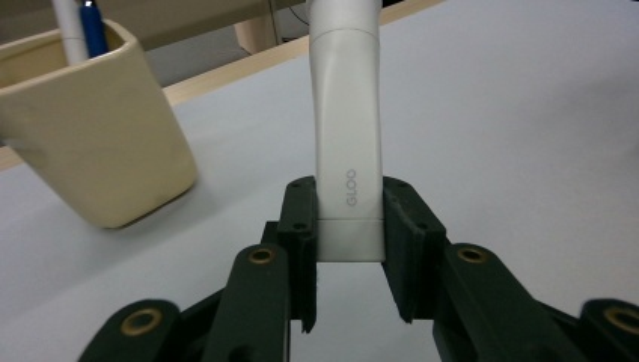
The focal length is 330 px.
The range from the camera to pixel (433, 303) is 0.08 meters.
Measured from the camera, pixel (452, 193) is 0.23 meters away.
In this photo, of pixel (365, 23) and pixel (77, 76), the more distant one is pixel (77, 76).
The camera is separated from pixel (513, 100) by 0.30 meters.
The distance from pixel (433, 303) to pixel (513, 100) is 0.30 meters.
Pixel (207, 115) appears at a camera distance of 0.33 meters.
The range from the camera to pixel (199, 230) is 0.23 meters.
